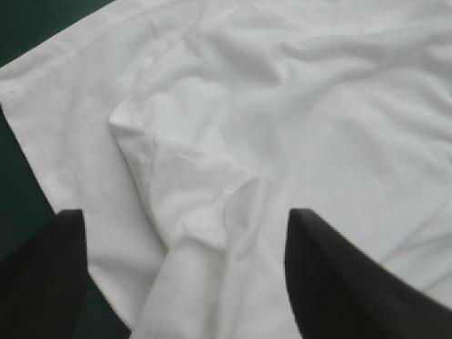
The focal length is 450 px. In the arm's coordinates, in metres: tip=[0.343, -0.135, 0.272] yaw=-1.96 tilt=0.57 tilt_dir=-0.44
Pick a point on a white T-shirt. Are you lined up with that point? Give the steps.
White T-shirt: at (344, 103)
Spot straight below the gripper: (180, 227)
Gap right in the picture ≈ 0.121 m
Gap up in the picture ≈ 0.083 m
Picture right, in the arm's axes = (cos(yaw), sin(yaw)) = (cos(-1.96), sin(-1.96)) = (-0.379, -0.925)
Picture up, in the arm's axes = (-sin(yaw), cos(yaw)) = (0.925, -0.379)
Move = gap right * picture right + gap up * picture up = 0.121 * (-0.379, -0.925) + 0.083 * (0.925, -0.379) = (0.031, -0.143) m
Target = tip + move = (0.343, -0.135) + (0.031, -0.143) = (0.374, -0.278) m
Distance to move = sqrt(0.031^2 + (-0.143)^2) = 0.146 m
Lined up (within 0.02 m)? 0.146 >= 0.02, so no
